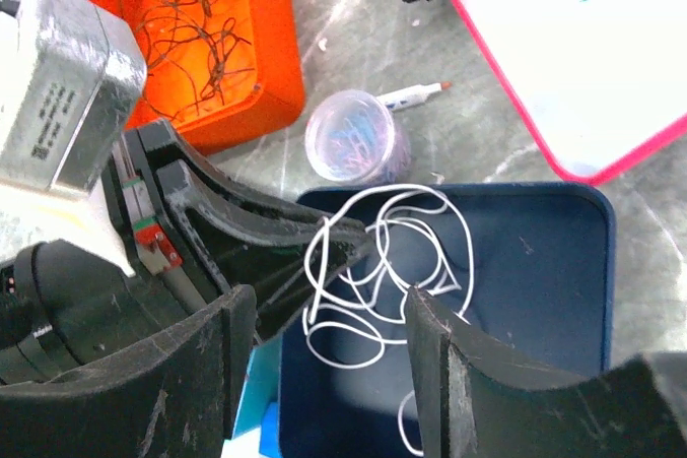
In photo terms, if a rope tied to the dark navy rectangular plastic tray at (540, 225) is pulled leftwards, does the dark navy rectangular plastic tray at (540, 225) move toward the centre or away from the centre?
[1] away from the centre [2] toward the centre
[2] toward the centre
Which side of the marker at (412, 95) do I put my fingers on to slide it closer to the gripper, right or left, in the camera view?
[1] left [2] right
[2] right
